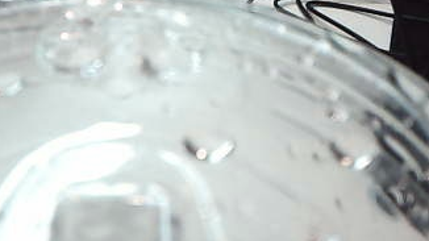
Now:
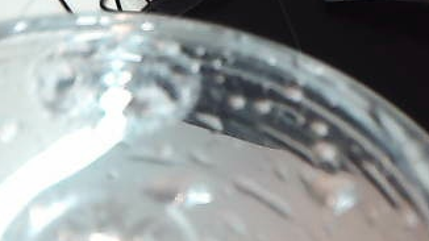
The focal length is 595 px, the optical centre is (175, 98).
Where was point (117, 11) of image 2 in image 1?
hidden
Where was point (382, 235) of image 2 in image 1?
out of view
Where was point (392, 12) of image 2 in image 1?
out of view
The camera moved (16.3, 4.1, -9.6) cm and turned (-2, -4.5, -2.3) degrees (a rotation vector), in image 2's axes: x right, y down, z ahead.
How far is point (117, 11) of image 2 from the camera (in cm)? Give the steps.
Same point in image 1: hidden, so can't triangulate
Depth ≈ 40.8 cm
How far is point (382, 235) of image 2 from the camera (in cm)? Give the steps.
Same point in image 1: out of view, so can't triangulate
Depth ≈ 23.9 cm
